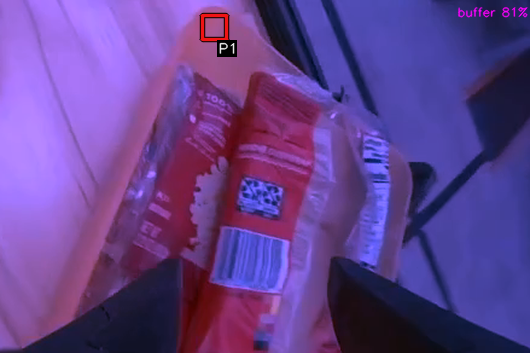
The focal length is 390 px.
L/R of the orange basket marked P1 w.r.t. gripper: Left.
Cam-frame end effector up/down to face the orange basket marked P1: Up.
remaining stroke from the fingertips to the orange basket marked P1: 0.121 m.
